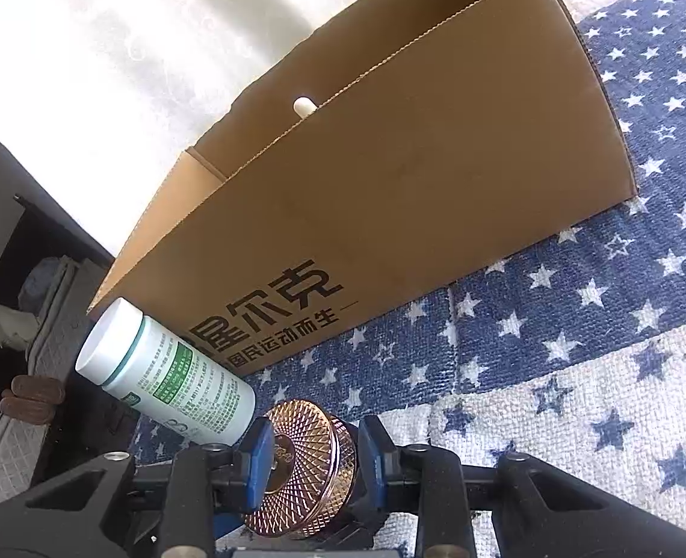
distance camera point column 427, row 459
Point column 427, row 459 sits about 91 millimeters away.
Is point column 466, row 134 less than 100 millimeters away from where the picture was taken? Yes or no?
No.
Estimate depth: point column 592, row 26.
That's 270 millimeters.
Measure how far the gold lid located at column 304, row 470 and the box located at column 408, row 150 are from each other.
About 123 millimeters.
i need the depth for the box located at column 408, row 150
I'd estimate 172 millimeters.
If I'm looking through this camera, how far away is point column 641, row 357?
I'd say 130 millimeters.
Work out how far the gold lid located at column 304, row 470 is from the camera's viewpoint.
About 129 millimeters from the camera.
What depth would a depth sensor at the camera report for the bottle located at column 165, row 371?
Approximately 232 millimeters.
